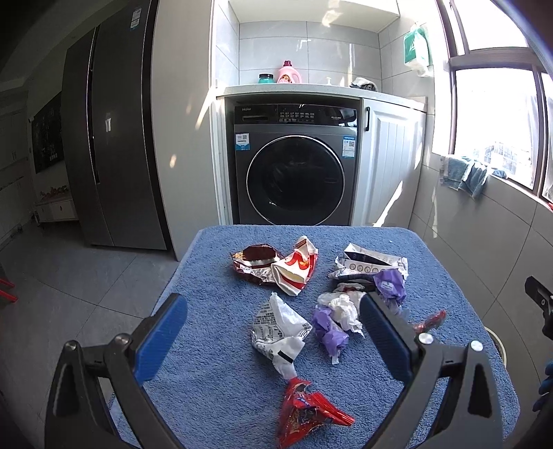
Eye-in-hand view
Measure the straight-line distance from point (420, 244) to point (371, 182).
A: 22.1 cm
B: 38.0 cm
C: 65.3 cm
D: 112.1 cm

C

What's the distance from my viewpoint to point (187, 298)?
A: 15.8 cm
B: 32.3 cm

B

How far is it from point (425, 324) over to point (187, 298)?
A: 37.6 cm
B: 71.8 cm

A

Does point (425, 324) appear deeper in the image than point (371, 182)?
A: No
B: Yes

A

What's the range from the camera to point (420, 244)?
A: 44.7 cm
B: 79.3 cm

A

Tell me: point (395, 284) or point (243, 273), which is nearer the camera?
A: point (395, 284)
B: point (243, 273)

A

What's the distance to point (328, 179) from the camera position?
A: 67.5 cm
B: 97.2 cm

B

